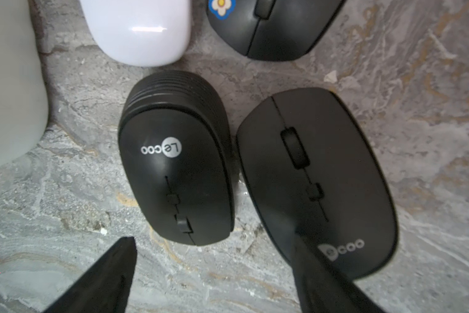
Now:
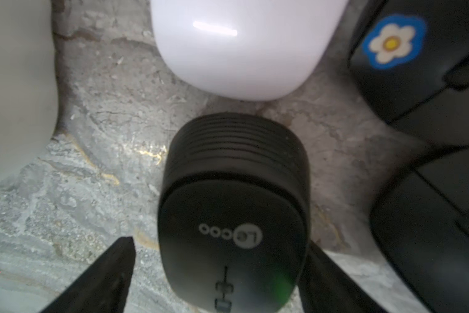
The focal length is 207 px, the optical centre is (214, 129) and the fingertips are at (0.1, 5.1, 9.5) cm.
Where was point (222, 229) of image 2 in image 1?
[154, 146]
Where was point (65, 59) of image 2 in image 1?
[48, 69]
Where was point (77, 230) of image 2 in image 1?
[76, 202]
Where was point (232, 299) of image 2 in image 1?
[184, 212]
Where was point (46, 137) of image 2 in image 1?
[40, 123]
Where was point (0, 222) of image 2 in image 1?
[22, 208]
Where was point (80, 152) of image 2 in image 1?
[68, 136]
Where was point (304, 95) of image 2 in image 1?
[203, 55]
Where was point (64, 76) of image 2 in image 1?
[50, 80]
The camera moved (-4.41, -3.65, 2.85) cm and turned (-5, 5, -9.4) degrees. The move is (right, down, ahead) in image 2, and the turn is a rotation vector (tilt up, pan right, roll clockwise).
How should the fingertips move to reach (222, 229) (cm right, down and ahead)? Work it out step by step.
In image 1: (154, 146)
Lens distortion: small
Without the rotation = (154, 146) rotated by (5, -5, 9.4) degrees = (133, 116)
Parallax in y = 116 - 229 = -113 px
Pixels from centre = 116 - 129 = -13 px
Depth = (focal length * move down - pixels from centre * move ahead) / parallax = (207 * (-3.65) - (-13) * 2.85) / (-113) = (-755.55 - (-37.05)) / (-113) = -718.5 / (-113) = 6.4 cm
Right of the camera ≈ 0.2 cm
Down from the camera ≈ 2.9 cm
Offset = (right, down, depth) - fingertips = (0.2, 2.9, 6.4) - (0.1, 5.1, 9.5) = (0.1, -2.2, -3.1) cm
Would the fingertips close on that exact spot? no
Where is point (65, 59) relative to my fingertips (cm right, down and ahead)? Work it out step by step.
In image 1: (48, 69)
Lens distortion: small
Without the rotation = (48, 69) rotated by (5, -5, 9.4) degrees = (24, 12)
Parallax in y = 12 - 59 = -47 px
Pixels from centre = 12 - 129 = -117 px
Depth = (focal length * move down - pixels from centre * move ahead) / parallax = (207 * (-3.65) - (-117) * 2.85) / (-47) = (-755.55 - (-333.45)) / (-47) = -422.1 / (-47) = 9.0 cm
Right of the camera ≈ -6.5 cm
Down from the camera ≈ -2.8 cm
Offset = (right, down, depth) - fingertips = (-6.5, -2.8, 9.0) - (0.1, 5.1, 9.5) = (-6.6, -7.9, -0.5) cm
Would the fingertips close on that exact spot? no
